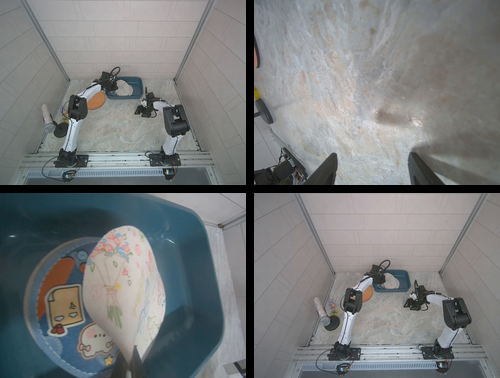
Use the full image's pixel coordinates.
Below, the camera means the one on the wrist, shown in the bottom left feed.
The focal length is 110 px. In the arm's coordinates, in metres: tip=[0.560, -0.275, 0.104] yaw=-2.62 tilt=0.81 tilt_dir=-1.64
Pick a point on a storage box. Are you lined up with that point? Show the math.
Storage box: at (210, 274)
Spot straight below the gripper: (129, 346)
Gap right in the picture: about 0.198 m
Gap up in the picture: about 0.093 m
Picture right, in the arm's axes = (cos(yaw), sin(yaw)) = (cos(-2.62), sin(-2.62)) = (-0.867, -0.498)
Picture up, in the arm's axes = (-sin(yaw), cos(yaw)) = (0.498, -0.867)
Move = gap right * picture right + gap up * picture up = 0.198 * (-0.867, -0.498) + 0.093 * (0.498, -0.867) = (-0.125, -0.179) m
New position = tip + move = (0.560, -0.275) + (-0.125, -0.179) = (0.435, -0.454) m
Length of the move = sqrt((-0.125)^2 + (-0.179)^2) = 0.218 m
Lined up (within 0.02 m)? 0.218 >= 0.02, so no
